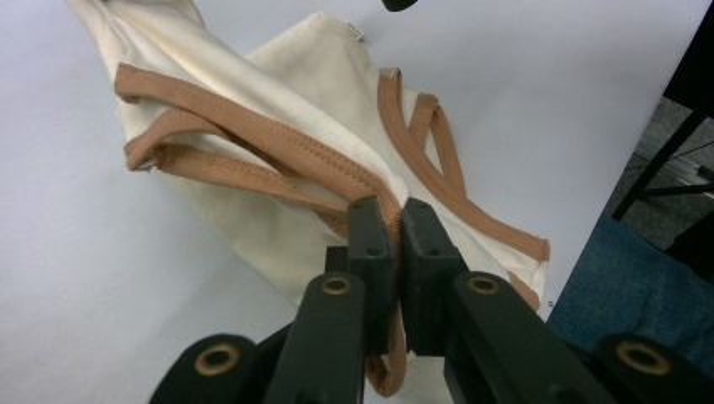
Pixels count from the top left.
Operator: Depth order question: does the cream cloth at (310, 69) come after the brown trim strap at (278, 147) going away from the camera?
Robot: Yes
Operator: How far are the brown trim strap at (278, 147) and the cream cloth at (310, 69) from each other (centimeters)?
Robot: 12.9
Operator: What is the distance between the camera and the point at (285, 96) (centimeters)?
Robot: 13.4
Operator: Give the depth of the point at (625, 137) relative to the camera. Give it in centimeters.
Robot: 24.3
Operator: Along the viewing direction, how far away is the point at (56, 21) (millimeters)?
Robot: 250
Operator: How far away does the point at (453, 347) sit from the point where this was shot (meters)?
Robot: 0.074
